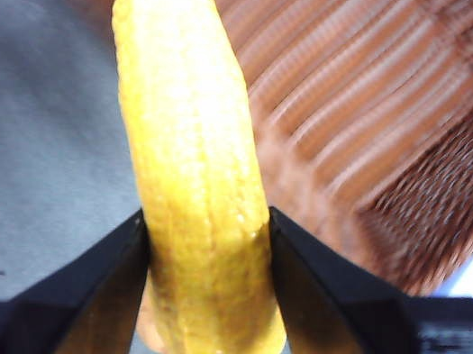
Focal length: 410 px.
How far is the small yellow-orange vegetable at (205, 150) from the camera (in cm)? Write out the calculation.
True span: about 3.4 cm
Edge pixels: (132, 161), (254, 144)
Span in the image = sqrt((254 - 132)^2 + (161 - 144)^2) = 123 px
Distance = focal length * true span / span in the image = 410 * 3.4 / 123 = 11.3 cm
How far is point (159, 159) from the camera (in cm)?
10.5
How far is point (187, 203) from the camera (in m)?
0.104
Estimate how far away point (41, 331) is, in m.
0.066
